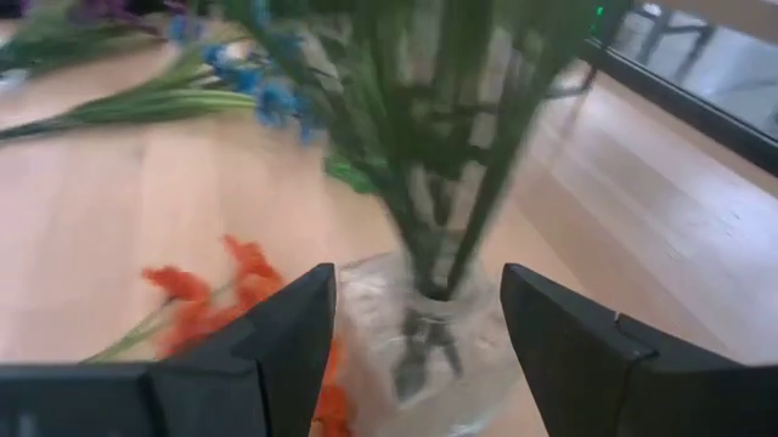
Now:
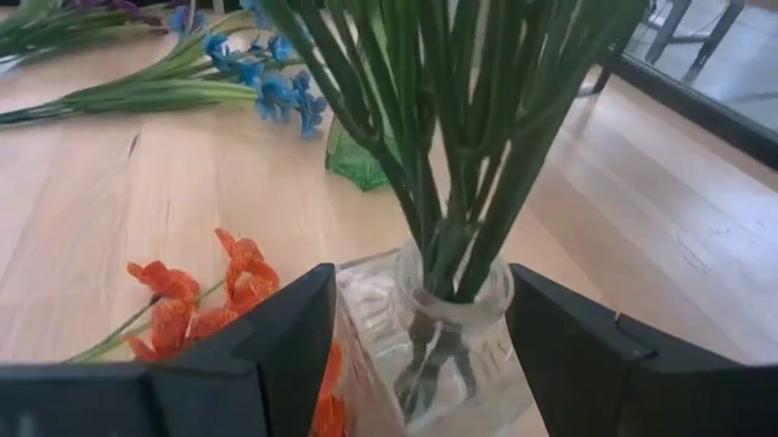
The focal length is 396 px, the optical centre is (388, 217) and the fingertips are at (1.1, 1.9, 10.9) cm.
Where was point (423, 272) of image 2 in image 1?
[410, 275]
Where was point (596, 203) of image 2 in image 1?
[582, 200]
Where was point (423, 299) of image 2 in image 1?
[412, 296]
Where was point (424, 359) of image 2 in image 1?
[415, 349]
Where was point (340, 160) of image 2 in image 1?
[337, 165]
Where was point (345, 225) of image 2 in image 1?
[344, 227]
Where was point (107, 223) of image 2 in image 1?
[119, 231]
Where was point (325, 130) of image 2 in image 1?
[322, 135]
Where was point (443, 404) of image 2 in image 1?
[431, 388]
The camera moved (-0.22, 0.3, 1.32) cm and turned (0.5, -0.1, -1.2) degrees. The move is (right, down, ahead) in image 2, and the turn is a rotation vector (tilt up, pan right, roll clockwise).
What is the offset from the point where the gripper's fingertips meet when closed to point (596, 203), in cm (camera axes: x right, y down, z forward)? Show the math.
In image 1: (582, 200)
Lens distortion: small
With the camera's turn undone = (582, 200) rotated by (-0.5, 0.1, 1.2) degrees = (583, 208)
Shift in x = 583 - 596 = -13 px
Pixels from centre = 583 - 388 = 195 px
Depth = (focal length · move right - pixels from centre · move ahead) / shift = (396 · (-0.22) - 195 · 1.32) / (-13) = (-87.12 - 257.4) / (-13) = -344.52 / (-13) = 26.5 cm
Right of the camera = (x - centre x) · depth / focal length = (596 - 388) · 26.5 / 396 = 13.9 cm
Down from the camera = (y - centre y) · depth / focal length = (203 - 217) · 26.5 / 396 = -0.9 cm
From the fingertips = (right, down, depth) - fingertips = (13.9, -0.9, 26.5) - (1.1, 1.9, 10.9) = (12.8, -2.8, 15.6) cm
Between the fingers? no
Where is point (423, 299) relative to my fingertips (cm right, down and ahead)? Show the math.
In image 1: (412, 296)
Lens distortion: small
With the camera's turn undone = (412, 296) rotated by (-0.5, 0.1, 1.2) degrees = (411, 300)
Shift in x = 411 - 423 = -12 px
Pixels from centre = 411 - 388 = 23 px
Depth = (focal length · move right - pixels from centre · move ahead) / shift = (396 · (-0.22) - 23 · 1.32) / (-12) = (-87.12 - 30.36) / (-12) = -117.48 / (-12) = 9.8 cm
Right of the camera = (x - centre x) · depth / focal length = (423 - 388) · 9.8 / 396 = 0.9 cm
Down from the camera = (y - centre y) · depth / focal length = (299 - 217) · 9.8 / 396 = 2.0 cm
From the fingertips = (right, down, depth) - fingertips = (0.9, 2.0, 9.8) - (1.1, 1.9, 10.9) = (-0.2, 0.1, -1.1) cm
Between the fingers? yes
